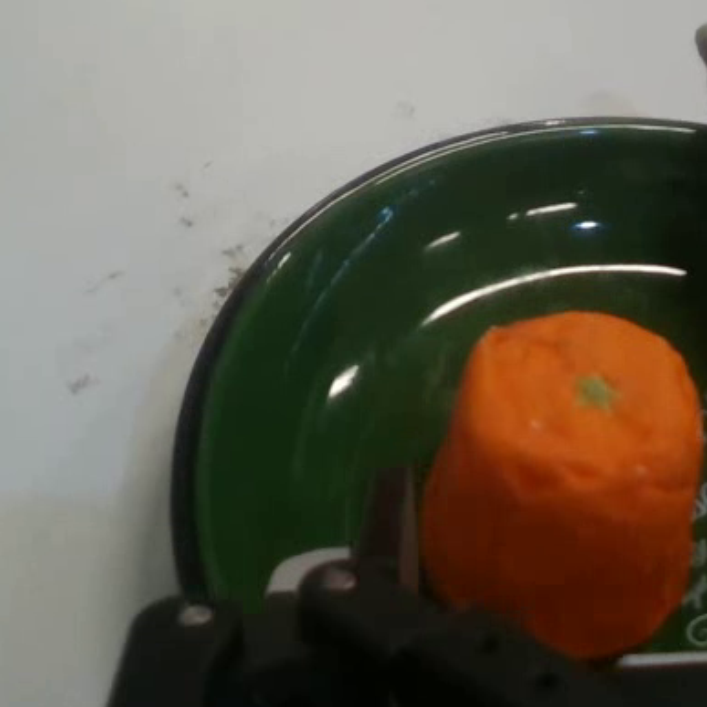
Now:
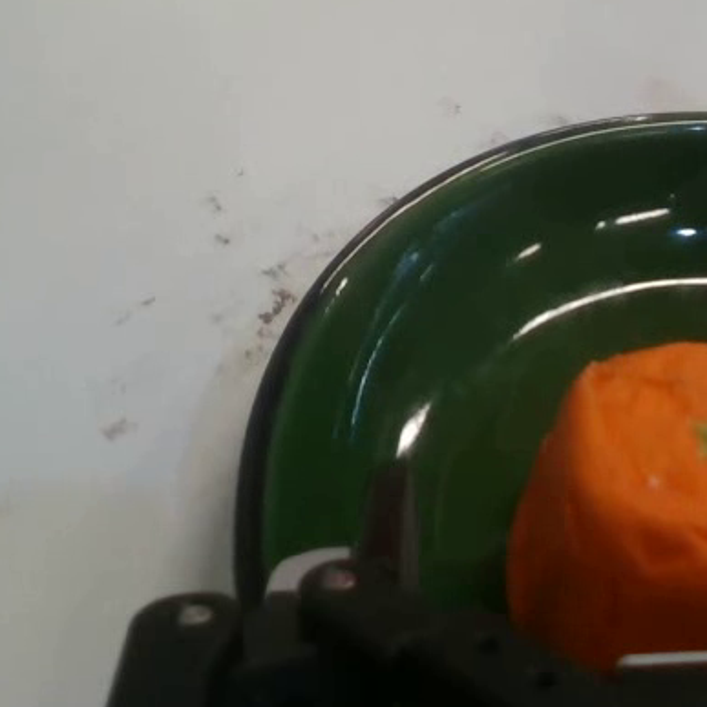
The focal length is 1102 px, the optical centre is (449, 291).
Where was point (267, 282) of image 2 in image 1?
[225, 260]
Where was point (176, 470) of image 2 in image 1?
[131, 421]
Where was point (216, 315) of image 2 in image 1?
[176, 288]
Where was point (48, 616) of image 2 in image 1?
[10, 541]
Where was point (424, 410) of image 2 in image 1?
[357, 374]
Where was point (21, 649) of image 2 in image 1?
out of view
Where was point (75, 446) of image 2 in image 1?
[42, 398]
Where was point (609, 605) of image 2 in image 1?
[492, 531]
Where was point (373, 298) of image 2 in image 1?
[313, 272]
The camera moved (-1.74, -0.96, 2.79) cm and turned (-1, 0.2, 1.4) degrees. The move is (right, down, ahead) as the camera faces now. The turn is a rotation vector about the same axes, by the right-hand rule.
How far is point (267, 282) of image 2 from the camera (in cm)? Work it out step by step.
Same point in image 1: (225, 260)
Lens distortion: small
Without the rotation = (225, 260) rotated by (1, -0.2, -1.4) degrees = (220, 246)
Parallax in x = 220 − 267 = -47 px
Pixels from centre = 220 − 449 = -229 px
Depth = (focal length × move right − pixels from centre × move ahead) / parallax = (1102 × (-1.74) − (-229) × 2.79) / (-47) = (-1917.48 − (-638.91)) / (-47) = -1278.57 / (-47) = 27.2 cm
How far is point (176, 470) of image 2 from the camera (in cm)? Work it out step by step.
Same point in image 1: (131, 421)
Lens distortion: small
Without the rotation = (131, 421) rotated by (1, -0.2, -1.4) degrees = (130, 409)
Parallax in y = 409 − 470 = -61 px
Pixels from centre = 409 − 291 = 118 px
Depth = (focal length × move down − pixels from centre × move ahead) / parallax = (1102 × (-0.96) − 118 × 2.79) / (-61) = (-1057.92 − 329.22) / (-61) = -1387.14 / (-61) = 22.7 cm
